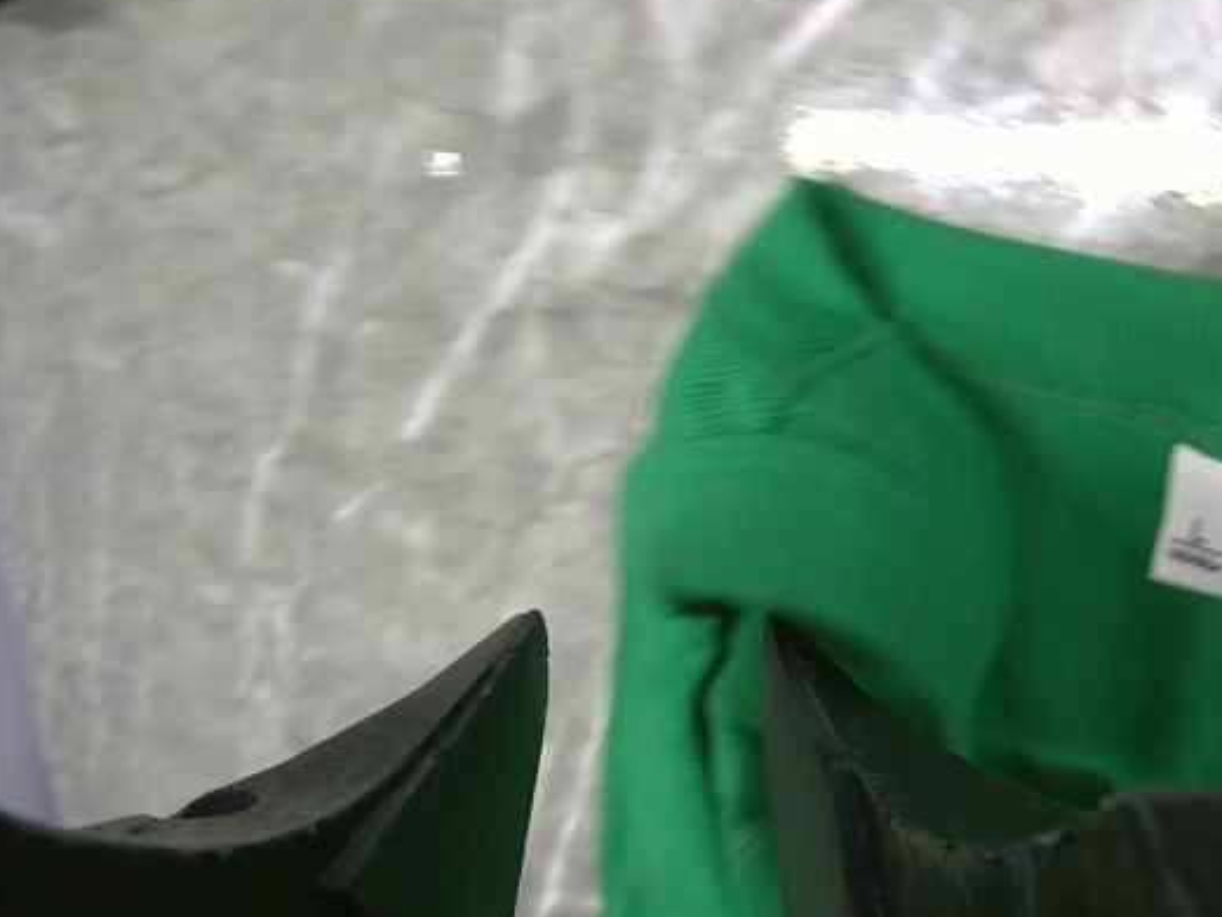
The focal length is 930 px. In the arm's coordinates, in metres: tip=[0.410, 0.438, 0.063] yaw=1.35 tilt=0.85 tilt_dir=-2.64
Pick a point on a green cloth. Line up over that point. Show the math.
Green cloth: at (924, 422)
Where the gripper would land: (686, 620)
Offset right in the image ≈ 0.034 m
Offset up in the image ≈ 0.035 m
Image right, in the arm's axes = (cos(yaw), sin(yaw)) = (cos(1.35), sin(1.35)) = (0.219, 0.976)
Image up, in the arm's axes = (-sin(yaw), cos(yaw)) = (-0.976, 0.219)
Move = offset right × image right + offset up × image up = 0.034 × (0.219, 0.976) + 0.035 × (-0.976, 0.219) = (-0.027, 0.041) m
Goal = tip + move = (0.410, 0.438) + (-0.027, 0.041) = (0.383, 0.479) m
Length of the move = √((-0.027)² + 0.041²) = 0.049 m
Lined up already (within 0.02 m)? 0.049 ≥ 0.02, so no
